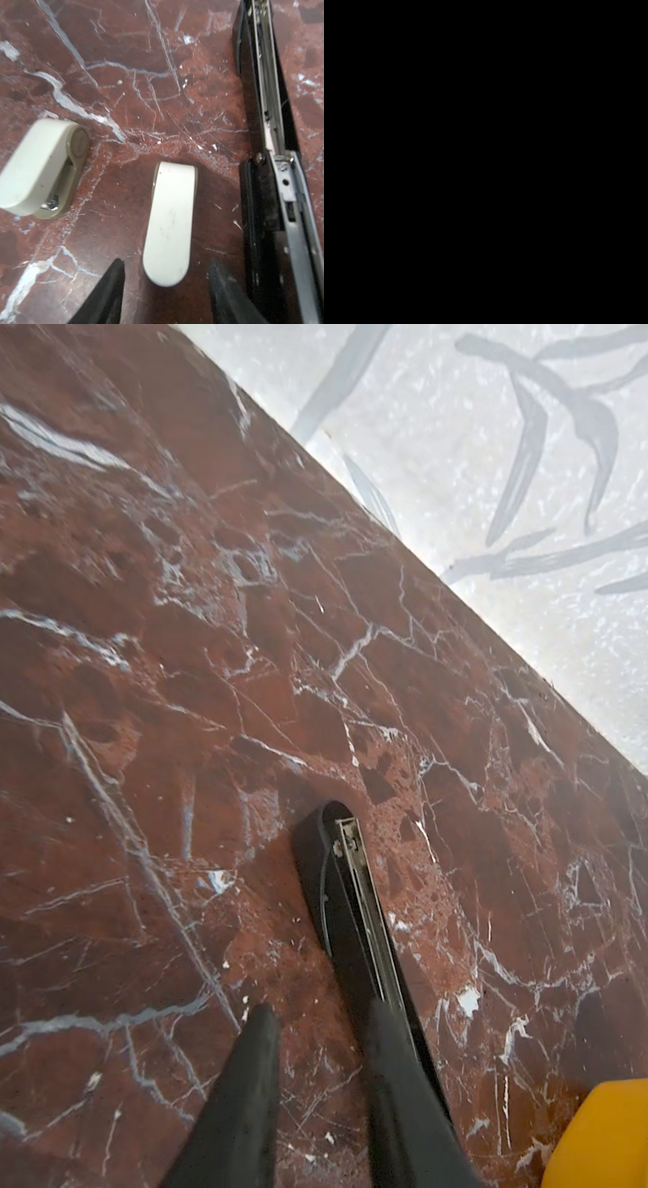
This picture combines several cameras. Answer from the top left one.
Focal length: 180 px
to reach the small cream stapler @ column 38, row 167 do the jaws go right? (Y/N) N
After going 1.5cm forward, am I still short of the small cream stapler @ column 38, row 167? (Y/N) Y
